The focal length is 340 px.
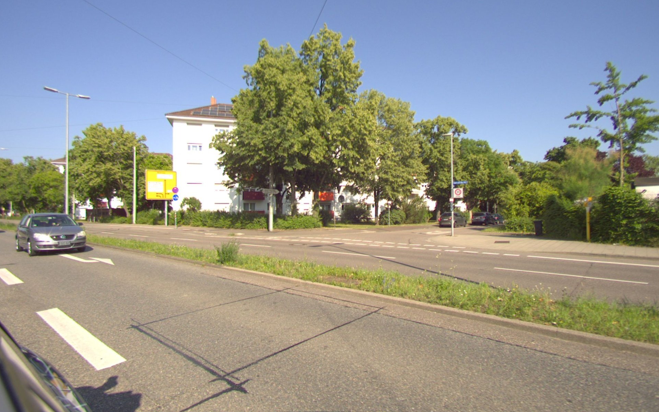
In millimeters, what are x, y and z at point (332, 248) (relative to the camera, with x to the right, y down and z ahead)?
(146, 1695, 14082)

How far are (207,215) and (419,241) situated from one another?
71.6 feet

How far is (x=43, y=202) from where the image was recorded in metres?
73.9

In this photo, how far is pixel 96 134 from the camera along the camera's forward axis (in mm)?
44000

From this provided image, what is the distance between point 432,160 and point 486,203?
1059 inches

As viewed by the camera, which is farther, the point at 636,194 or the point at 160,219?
the point at 160,219

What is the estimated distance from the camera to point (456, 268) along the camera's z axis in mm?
9123

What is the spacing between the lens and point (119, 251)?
41.8ft

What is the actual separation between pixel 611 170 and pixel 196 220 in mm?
31851

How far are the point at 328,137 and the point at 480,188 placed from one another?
3852 centimetres

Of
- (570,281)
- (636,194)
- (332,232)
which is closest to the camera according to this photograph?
(570,281)

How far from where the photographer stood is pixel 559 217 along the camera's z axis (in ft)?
57.7

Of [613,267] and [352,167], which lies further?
[352,167]

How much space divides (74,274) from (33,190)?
76066mm

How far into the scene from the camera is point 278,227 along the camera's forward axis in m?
26.9

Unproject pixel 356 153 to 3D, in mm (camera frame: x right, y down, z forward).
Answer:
(1869, -3574, 24067)

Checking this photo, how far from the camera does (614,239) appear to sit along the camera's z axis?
14202 millimetres

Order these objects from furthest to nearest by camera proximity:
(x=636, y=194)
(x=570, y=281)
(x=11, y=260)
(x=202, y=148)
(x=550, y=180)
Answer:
1. (x=202, y=148)
2. (x=550, y=180)
3. (x=636, y=194)
4. (x=11, y=260)
5. (x=570, y=281)

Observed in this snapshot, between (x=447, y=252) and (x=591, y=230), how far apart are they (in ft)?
25.5

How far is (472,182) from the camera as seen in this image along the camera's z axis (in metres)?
47.0

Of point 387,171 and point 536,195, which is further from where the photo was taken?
point 387,171

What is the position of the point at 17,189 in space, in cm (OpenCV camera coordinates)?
(-7156, -358, 7769)

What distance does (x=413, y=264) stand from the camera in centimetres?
969
